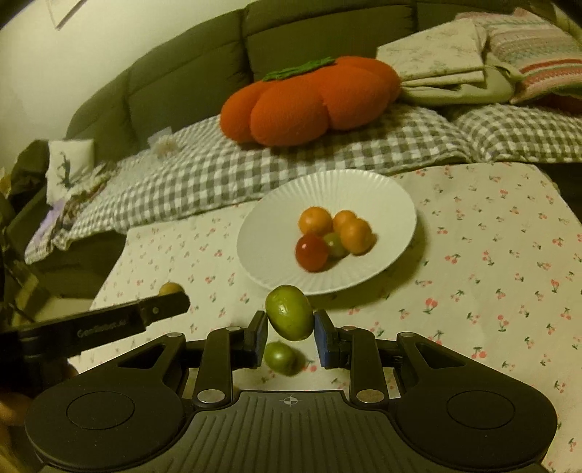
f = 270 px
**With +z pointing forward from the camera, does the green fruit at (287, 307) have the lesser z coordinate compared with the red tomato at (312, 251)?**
yes

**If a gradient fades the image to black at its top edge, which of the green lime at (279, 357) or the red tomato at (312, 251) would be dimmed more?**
the red tomato

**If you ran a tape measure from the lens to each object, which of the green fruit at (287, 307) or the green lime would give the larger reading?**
the green lime

